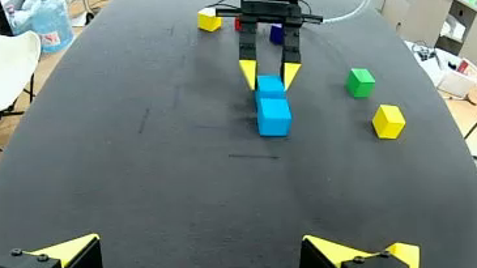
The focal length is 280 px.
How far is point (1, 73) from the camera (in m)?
1.051
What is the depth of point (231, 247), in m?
0.224
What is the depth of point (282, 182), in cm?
26.4
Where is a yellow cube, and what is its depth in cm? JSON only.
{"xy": [388, 120], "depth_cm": 27.5}
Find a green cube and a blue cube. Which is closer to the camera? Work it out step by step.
Green cube: at (360, 81), depth ≈ 32.3 cm
Blue cube: at (272, 110), depth ≈ 28.7 cm
Compare the depths: 28.7 < 32.3
Answer: blue cube
